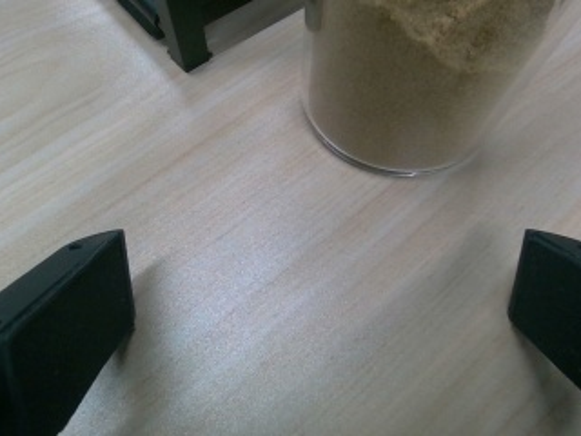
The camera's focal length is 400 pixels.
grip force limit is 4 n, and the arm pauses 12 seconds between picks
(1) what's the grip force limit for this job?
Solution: 4 n
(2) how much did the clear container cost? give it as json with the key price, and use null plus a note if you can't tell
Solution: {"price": null, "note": "can't tell the price from a photo"}
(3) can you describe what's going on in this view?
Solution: two dark gripper fingers are spread apart over a pale wood-grain surface. near the top there's a clear round container filled with a brown, grainy material. part of a dark object with a leg-like piece shows at the top left.
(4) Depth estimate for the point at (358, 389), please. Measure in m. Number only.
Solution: 0.104
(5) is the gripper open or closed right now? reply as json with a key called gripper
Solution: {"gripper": "open"}
